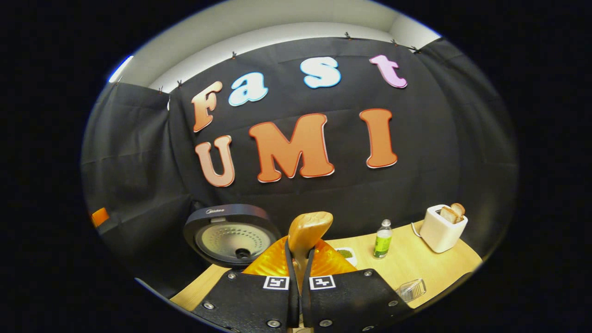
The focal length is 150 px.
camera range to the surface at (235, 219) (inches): 9.5
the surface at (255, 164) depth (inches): 27.8
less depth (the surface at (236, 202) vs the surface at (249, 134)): surface at (249, 134)
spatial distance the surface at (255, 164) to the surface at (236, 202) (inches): 11.8
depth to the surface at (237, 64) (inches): 24.9
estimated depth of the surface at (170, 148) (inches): 30.3
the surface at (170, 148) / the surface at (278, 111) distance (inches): 33.4
